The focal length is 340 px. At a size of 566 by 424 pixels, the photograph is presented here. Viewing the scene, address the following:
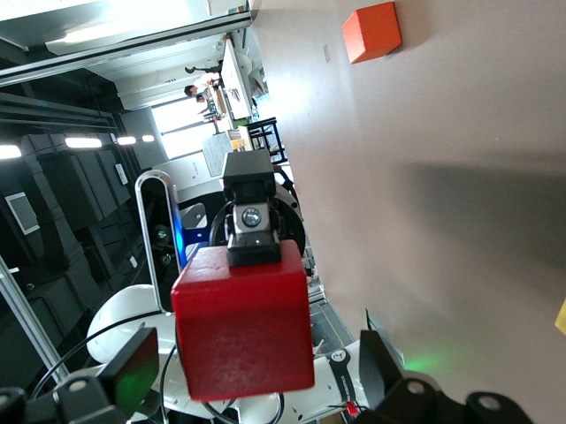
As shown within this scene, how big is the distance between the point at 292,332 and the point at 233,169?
0.350 feet

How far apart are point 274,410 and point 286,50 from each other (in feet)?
2.839

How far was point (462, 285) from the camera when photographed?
430 mm

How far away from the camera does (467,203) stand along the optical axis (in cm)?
37.5

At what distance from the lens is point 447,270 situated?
1.490 ft

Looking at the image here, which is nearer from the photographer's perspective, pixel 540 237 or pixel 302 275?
pixel 302 275

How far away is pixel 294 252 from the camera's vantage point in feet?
0.646

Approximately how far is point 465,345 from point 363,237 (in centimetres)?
32.3

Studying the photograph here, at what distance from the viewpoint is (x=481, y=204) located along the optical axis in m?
0.354

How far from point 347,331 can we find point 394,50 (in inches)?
39.28

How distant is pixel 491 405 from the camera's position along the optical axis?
94 millimetres

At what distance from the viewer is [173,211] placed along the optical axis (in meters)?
0.317

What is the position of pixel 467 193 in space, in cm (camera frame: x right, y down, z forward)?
(19.8, -2.2, 37.0)

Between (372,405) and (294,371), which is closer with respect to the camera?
(372,405)

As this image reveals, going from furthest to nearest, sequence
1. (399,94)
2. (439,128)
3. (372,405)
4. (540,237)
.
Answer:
(399,94) > (439,128) > (540,237) > (372,405)

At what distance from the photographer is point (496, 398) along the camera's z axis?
9.6 cm

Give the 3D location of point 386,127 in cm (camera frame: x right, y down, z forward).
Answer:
(14.9, -12.7, 50.4)

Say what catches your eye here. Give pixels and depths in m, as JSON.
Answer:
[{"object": "others", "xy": [372, 32], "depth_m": 0.395}]
